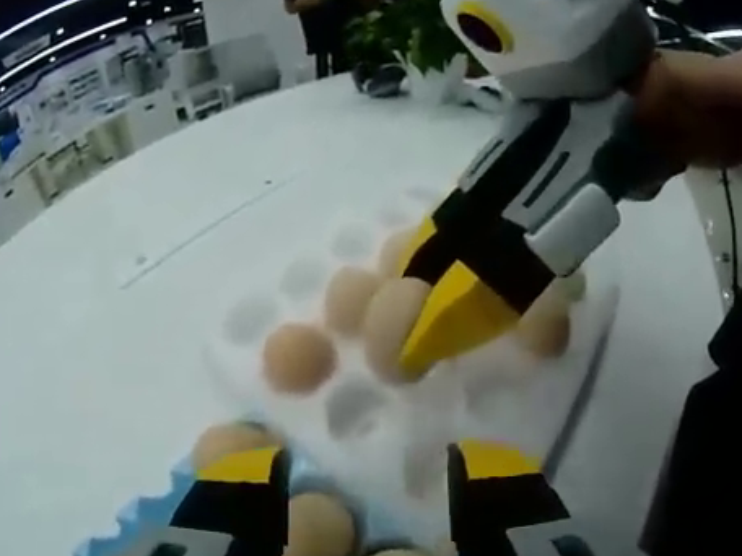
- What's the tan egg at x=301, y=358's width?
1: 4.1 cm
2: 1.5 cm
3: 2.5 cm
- 1
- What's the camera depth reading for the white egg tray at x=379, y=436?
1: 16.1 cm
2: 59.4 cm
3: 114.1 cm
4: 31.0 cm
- 1
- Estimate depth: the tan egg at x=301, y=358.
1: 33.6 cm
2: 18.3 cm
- 2
